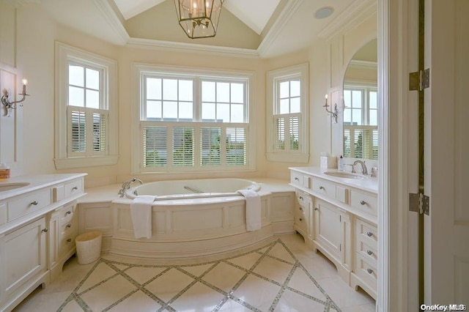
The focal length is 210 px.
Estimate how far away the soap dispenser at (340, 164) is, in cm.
253.3
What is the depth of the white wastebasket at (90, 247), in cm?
213.3
